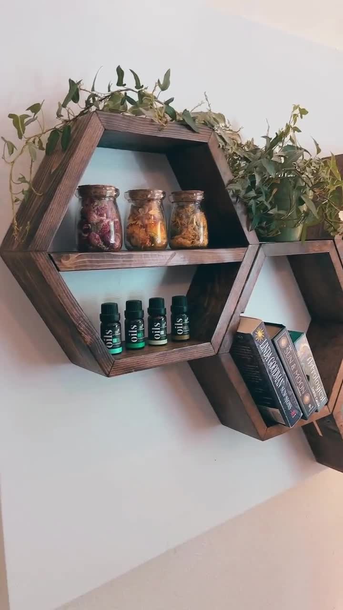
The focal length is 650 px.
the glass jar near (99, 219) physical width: 5.5 cm
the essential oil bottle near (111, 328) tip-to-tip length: 6.9 cm
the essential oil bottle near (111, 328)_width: 2.9 cm
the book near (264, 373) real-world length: 18.1 cm
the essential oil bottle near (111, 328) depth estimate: 89.9 cm
